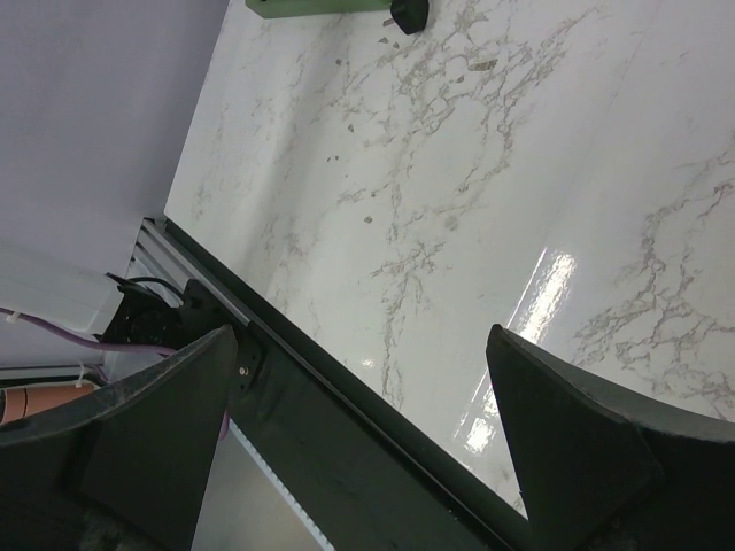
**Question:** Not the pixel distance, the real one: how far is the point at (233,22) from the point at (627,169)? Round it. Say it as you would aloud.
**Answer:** Fifty-eight centimetres.

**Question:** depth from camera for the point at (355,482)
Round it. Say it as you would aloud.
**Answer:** Forty-one centimetres.

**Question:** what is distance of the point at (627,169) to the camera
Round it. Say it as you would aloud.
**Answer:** Thirty centimetres.

